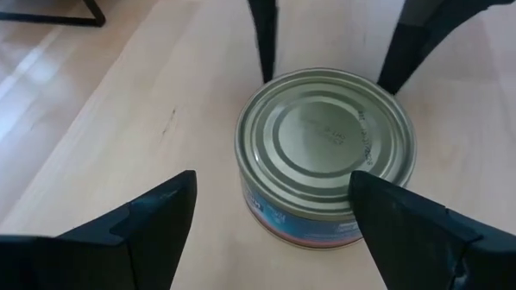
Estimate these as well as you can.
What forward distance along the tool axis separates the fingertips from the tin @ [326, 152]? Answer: 1 centimetre
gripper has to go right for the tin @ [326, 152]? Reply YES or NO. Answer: YES
